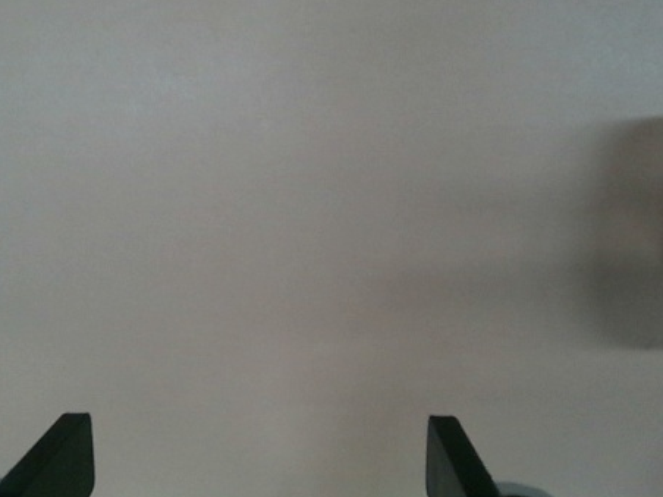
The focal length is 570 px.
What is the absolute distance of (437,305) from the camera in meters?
0.65

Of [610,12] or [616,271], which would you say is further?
[616,271]

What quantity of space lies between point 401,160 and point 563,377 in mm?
312

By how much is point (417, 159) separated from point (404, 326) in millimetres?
189

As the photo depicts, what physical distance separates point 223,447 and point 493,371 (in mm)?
333

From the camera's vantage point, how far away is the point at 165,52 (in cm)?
59.5

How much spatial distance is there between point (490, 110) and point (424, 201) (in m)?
0.12

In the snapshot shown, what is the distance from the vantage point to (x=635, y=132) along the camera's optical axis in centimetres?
61.2

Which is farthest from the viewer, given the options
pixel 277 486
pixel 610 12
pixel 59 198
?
pixel 277 486

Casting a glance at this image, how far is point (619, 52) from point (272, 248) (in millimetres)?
418

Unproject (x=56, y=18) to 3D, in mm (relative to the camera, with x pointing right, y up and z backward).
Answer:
(-298, 250, -588)

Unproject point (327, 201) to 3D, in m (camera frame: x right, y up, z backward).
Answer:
(-0.005, 0.052, -0.628)

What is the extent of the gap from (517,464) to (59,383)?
1.829 feet

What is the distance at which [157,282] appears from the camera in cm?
64.8

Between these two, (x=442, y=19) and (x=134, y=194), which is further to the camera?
(x=134, y=194)

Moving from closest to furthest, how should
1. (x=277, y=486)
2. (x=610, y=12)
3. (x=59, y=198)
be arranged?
(x=610, y=12) → (x=59, y=198) → (x=277, y=486)

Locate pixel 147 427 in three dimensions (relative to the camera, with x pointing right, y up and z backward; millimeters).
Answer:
(-225, -218, -685)

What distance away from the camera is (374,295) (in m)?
0.65

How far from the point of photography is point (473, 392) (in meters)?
0.67

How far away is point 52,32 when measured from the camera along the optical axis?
1.938ft

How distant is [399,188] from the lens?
0.62 meters

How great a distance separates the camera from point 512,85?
60.2 cm

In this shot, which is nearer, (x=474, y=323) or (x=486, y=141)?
(x=486, y=141)
